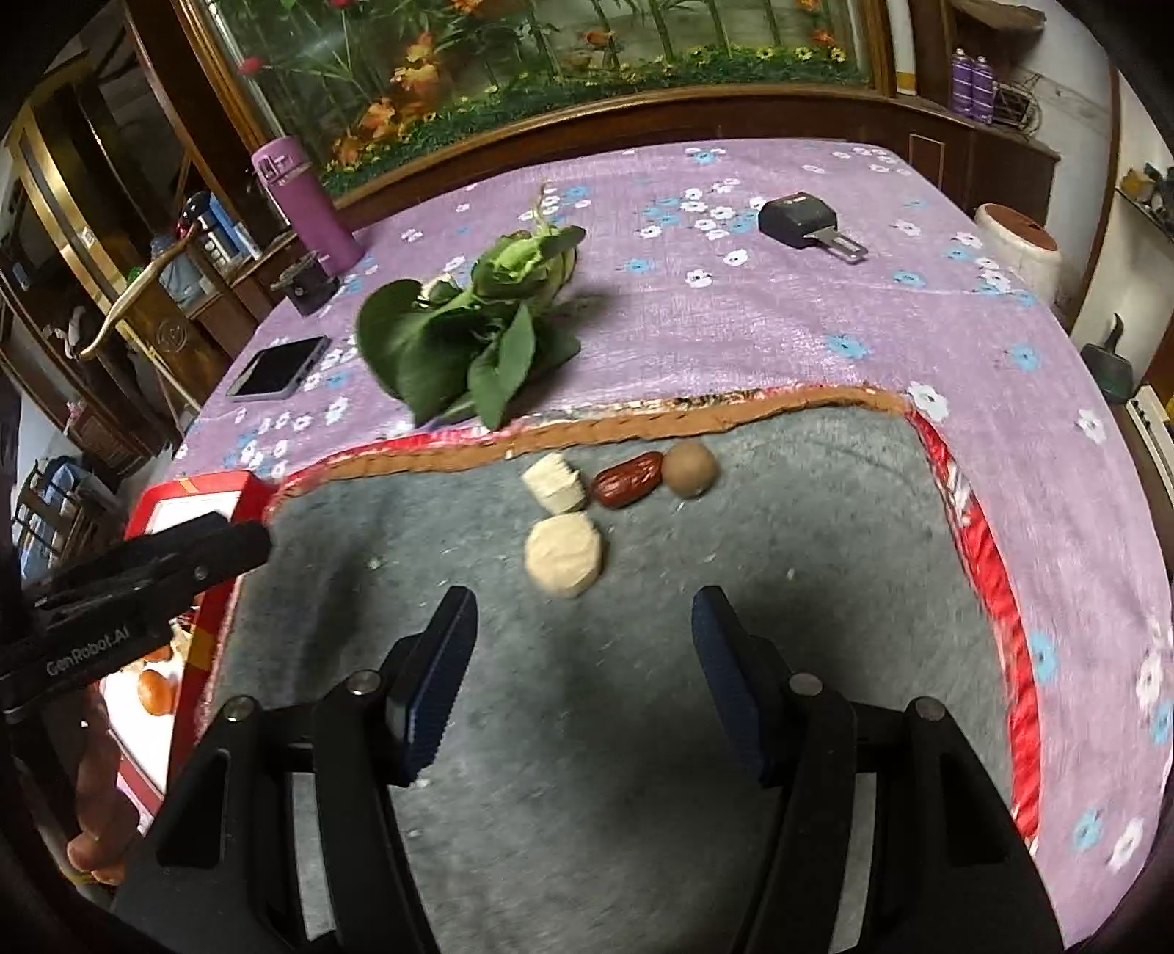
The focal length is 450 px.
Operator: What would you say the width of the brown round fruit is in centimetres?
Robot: 2.2 cm.
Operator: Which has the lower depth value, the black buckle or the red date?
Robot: The red date.
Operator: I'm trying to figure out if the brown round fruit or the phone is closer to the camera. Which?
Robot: The brown round fruit.
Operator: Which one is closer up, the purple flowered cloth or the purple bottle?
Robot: The purple flowered cloth.
